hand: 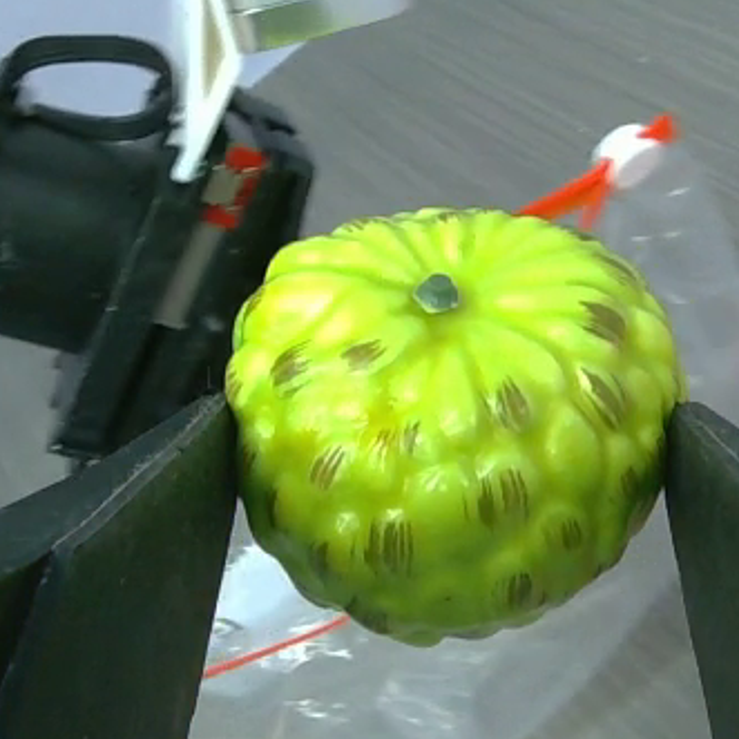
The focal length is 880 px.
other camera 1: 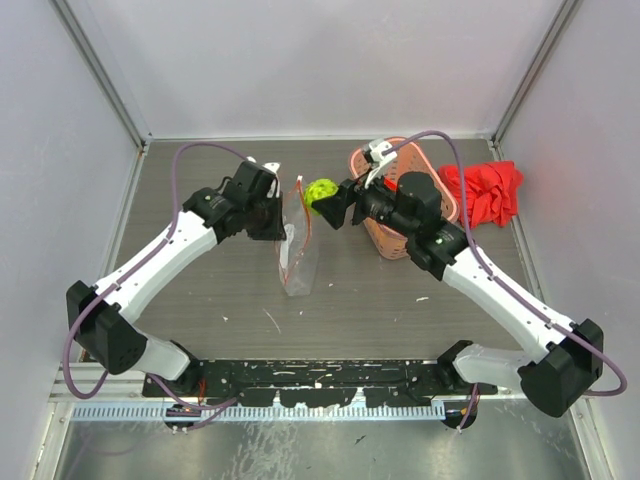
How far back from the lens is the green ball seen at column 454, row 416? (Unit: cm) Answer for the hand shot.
12.1
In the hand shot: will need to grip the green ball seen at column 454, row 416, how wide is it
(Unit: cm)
7.0
